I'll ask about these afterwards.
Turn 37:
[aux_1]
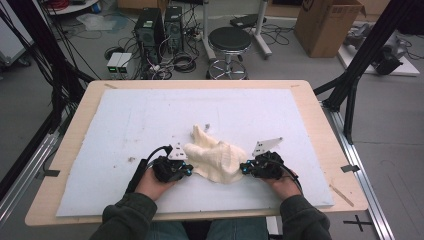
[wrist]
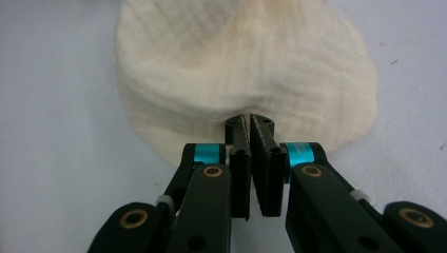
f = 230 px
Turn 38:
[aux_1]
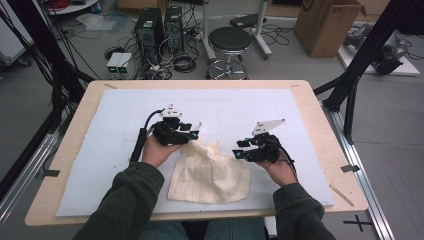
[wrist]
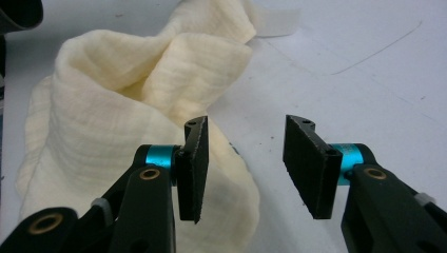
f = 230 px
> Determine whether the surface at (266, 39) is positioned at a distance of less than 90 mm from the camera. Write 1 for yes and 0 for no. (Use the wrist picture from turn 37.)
0
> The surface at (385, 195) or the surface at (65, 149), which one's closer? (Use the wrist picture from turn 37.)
Measured from the camera, the closer of the surface at (65, 149) and the surface at (385, 195) is the surface at (385, 195).
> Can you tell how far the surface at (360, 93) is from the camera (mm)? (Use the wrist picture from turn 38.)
The camera sees the surface at (360, 93) at a depth of 182 mm.
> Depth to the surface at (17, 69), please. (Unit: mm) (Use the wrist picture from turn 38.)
The depth at the surface at (17, 69) is 265 mm.
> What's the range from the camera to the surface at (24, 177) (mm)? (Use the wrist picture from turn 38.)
The camera is separated from the surface at (24, 177) by 179 mm.
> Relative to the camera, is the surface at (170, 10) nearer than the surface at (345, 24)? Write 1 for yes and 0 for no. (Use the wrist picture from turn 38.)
0
